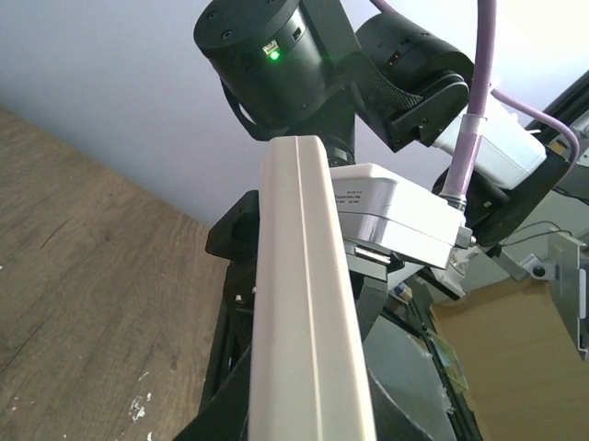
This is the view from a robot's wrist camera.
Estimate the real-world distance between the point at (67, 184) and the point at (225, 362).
Roughly 36.1 centimeters.

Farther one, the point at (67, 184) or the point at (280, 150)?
The point at (67, 184).

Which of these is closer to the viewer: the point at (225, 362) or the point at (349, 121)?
The point at (349, 121).

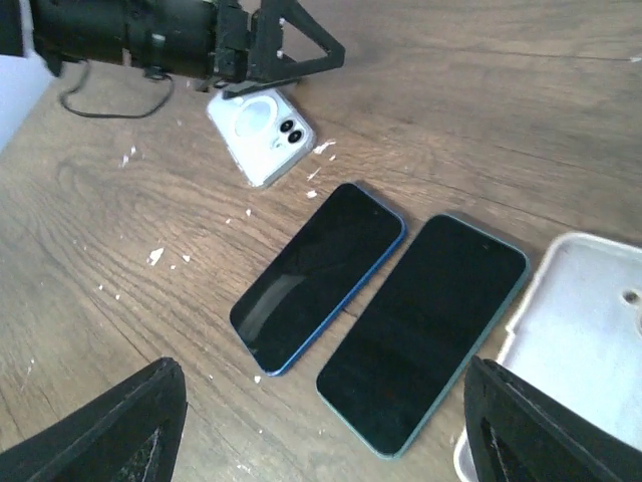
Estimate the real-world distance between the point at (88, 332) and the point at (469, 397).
Roughly 40.4 centimeters.

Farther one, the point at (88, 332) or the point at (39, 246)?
The point at (39, 246).

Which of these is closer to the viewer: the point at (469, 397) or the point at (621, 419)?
The point at (469, 397).

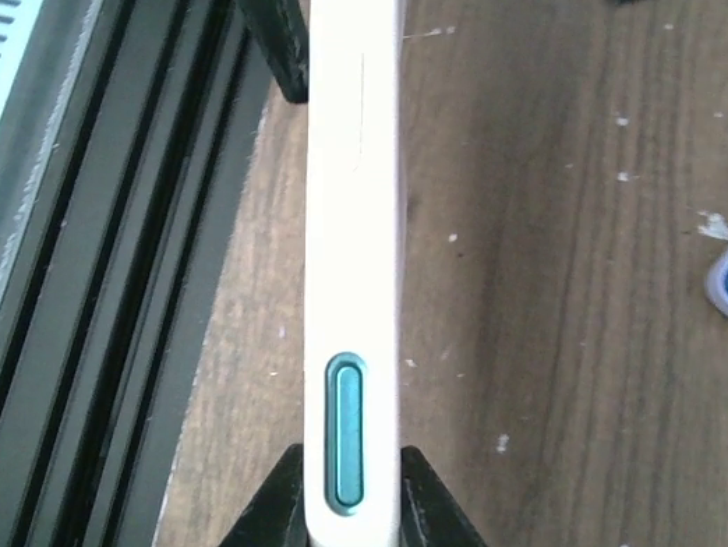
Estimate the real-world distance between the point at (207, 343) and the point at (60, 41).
Roughly 18.6 centimeters.

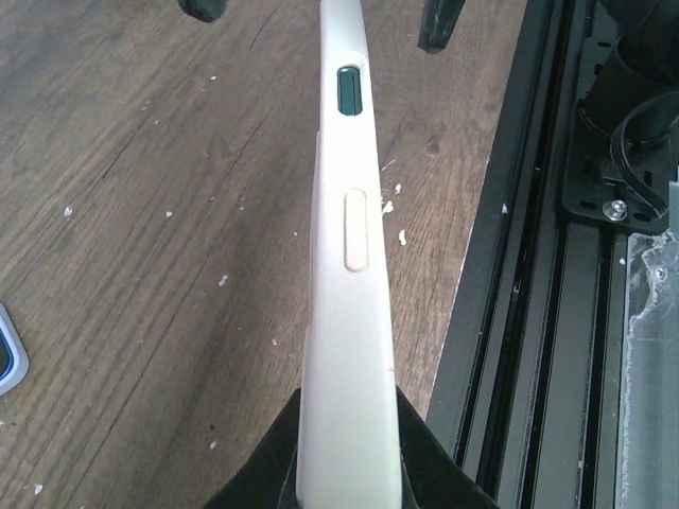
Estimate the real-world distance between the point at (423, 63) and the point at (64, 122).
Roughly 33.9 centimeters.

